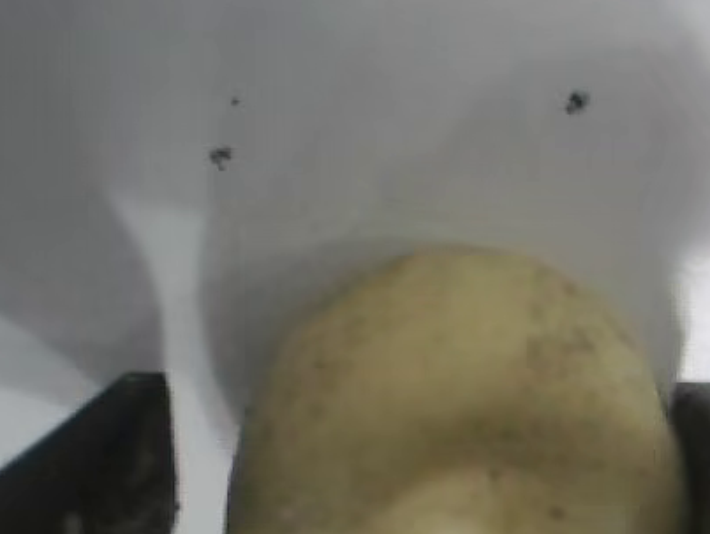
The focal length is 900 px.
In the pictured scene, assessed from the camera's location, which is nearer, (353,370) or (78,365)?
(353,370)

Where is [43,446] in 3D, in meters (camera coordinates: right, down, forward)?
(-0.032, 0.019, 0.100)

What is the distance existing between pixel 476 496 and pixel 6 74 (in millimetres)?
75

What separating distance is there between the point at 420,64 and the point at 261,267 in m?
0.034

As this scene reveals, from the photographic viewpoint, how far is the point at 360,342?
10.5 centimetres

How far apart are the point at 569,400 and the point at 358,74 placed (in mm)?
46

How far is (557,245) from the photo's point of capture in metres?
0.117

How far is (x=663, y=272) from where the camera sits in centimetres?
11.7

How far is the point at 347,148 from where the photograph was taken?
0.114m

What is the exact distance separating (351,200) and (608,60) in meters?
0.037

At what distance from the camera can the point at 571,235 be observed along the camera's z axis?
11.6 centimetres

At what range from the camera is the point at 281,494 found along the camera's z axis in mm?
105

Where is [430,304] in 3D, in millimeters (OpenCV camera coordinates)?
(9, 4, 105)

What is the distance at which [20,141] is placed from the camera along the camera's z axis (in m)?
0.116

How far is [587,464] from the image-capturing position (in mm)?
101

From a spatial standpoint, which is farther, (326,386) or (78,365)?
(78,365)

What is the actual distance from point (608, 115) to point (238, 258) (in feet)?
0.167

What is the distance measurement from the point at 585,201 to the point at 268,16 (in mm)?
46

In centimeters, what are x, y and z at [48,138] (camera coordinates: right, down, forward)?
(-3.8, -1.6, 11.5)

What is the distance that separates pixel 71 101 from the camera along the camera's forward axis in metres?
0.114
